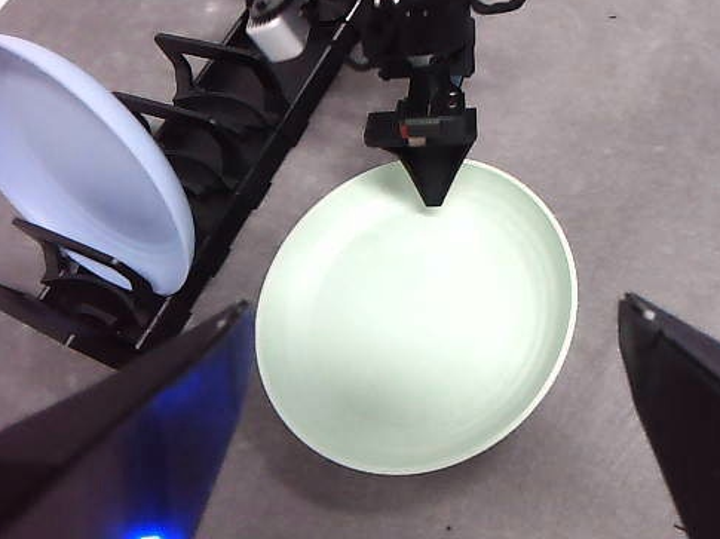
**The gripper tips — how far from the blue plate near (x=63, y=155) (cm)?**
41.4 centimeters

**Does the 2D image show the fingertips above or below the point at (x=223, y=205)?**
Below

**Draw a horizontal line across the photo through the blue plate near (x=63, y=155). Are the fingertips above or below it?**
Below

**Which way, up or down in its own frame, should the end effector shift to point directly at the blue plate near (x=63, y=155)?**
Down

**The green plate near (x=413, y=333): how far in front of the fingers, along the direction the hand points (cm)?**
24.5 centimeters

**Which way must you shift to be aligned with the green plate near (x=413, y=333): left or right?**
Left

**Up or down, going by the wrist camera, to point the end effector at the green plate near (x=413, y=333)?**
Down

